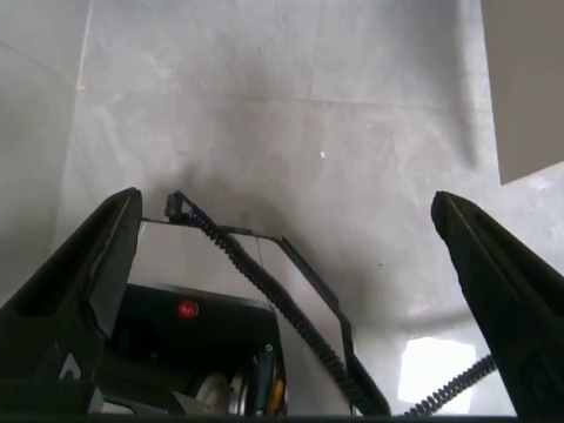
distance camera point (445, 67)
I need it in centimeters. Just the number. 76.6
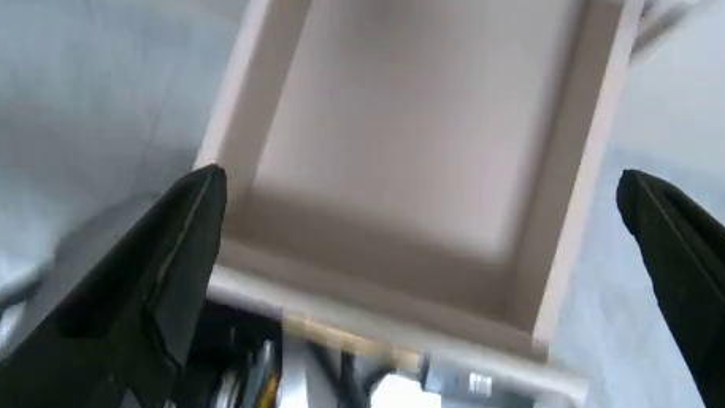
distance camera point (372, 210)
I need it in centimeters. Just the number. 62.4
